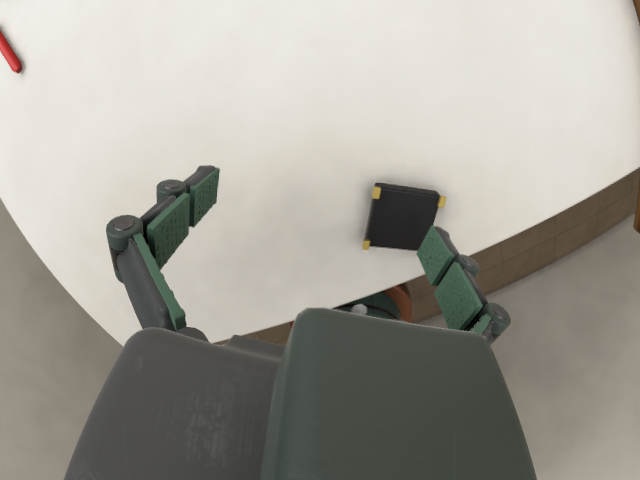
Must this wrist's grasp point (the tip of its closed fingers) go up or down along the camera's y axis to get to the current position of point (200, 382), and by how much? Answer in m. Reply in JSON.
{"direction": "down", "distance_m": 0.041}

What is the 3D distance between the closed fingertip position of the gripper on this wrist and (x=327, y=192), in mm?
77

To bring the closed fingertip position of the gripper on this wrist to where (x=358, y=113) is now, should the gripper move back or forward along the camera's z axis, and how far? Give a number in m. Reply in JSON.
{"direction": "forward", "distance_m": 0.033}

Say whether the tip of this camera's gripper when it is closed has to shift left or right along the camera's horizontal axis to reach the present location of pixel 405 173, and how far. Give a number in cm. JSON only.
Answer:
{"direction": "right", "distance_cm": 7.1}

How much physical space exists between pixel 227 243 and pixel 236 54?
18.4 centimetres

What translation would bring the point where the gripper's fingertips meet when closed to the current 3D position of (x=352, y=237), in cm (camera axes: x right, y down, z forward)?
(2.8, 1.5, 9.7)

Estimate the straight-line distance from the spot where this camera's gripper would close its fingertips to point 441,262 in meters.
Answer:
0.08

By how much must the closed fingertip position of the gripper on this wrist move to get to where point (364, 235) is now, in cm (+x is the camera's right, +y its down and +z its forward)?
(4.0, 1.3, 9.5)

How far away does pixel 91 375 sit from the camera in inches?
52.72

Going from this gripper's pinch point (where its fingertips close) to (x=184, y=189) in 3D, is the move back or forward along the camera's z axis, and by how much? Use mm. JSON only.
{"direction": "back", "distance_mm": 47}

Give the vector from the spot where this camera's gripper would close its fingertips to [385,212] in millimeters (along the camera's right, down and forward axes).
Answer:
(54, -7, 65)

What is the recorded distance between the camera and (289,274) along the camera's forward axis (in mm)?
298

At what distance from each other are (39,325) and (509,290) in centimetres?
294.9

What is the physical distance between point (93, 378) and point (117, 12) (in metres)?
2.22

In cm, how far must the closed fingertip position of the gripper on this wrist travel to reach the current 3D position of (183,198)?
8.6

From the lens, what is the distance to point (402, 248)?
256 mm

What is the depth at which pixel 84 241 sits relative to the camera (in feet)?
0.96

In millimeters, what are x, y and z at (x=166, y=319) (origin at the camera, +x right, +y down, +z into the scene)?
(-44, 23, 69)

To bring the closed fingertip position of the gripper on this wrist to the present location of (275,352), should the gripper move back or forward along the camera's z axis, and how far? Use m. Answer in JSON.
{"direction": "back", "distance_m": 0.116}

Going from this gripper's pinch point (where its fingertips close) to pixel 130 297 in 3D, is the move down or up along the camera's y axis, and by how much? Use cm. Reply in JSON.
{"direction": "down", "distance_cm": 3.7}
